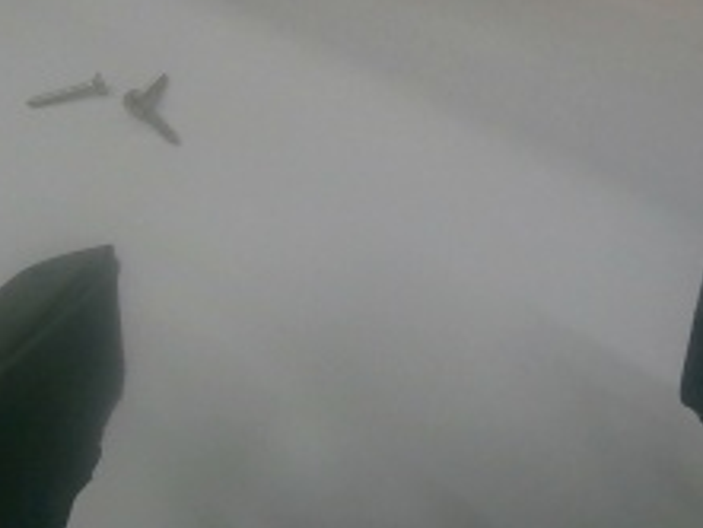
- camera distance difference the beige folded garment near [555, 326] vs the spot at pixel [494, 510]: Beige folded garment not found
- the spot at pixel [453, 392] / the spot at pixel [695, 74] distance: 140 mm
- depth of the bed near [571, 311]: Not found
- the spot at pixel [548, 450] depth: 141 mm
